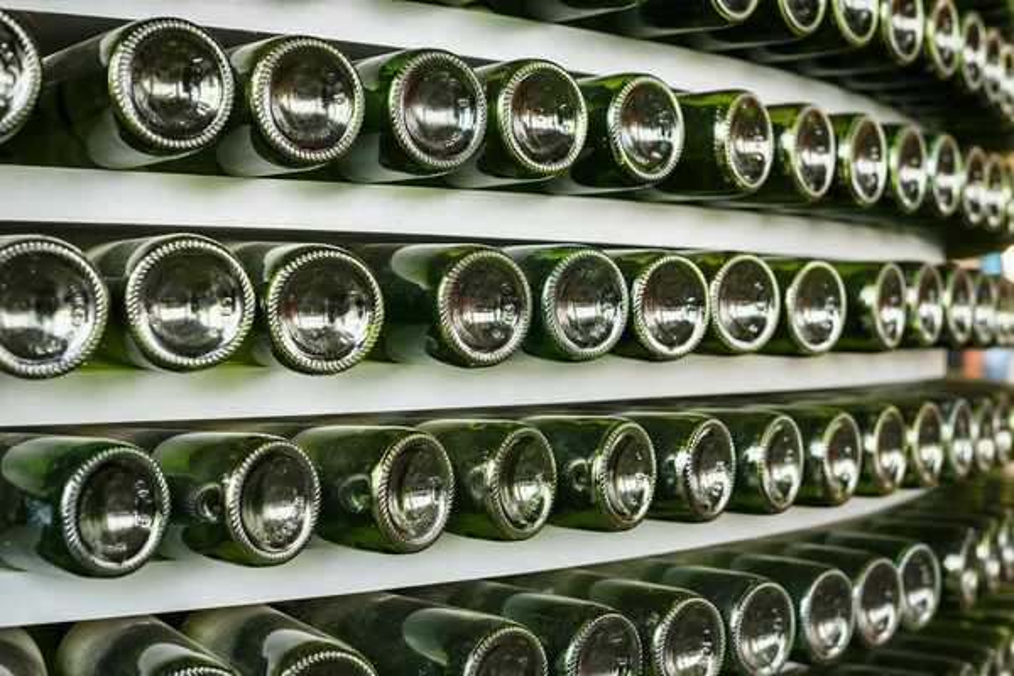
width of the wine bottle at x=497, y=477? Approx. 3.2 inches.
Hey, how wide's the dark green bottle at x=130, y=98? Approx. 3.2 inches.
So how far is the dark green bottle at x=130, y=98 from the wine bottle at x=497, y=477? Approx. 13.4 inches.
